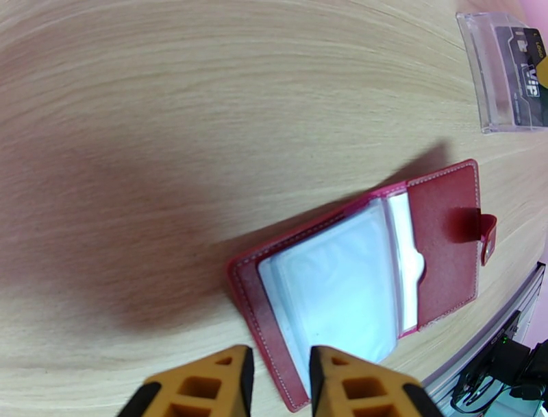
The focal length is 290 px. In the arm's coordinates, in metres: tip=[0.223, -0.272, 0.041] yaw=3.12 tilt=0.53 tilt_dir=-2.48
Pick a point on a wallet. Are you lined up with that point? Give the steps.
Wallet: pixel (381, 267)
Where the gripper would land: (254, 320)
Gap right in the image ≈ 0.065 m
Gap up in the image ≈ 0.015 m
Image right, in the arm's axes = (cos(yaw), sin(yaw)) = (cos(3.12), sin(3.12)) = (-1.000, 0.022)
Image up, in the arm's axes = (-sin(yaw), cos(yaw)) = (-0.022, -1.000)
Move = gap right × image right + gap up × image up = 0.065 × (-1.000, 0.022) + 0.015 × (-0.022, -1.000) = (-0.065, -0.014) m
Target = tip + move = (0.223, -0.272) + (-0.065, -0.014) = (0.158, -0.286) m
Distance to move = √((-0.065)² + (-0.014)²) = 0.066 m
Lined up (within 0.02 m)? 0.066 ≥ 0.02, so no
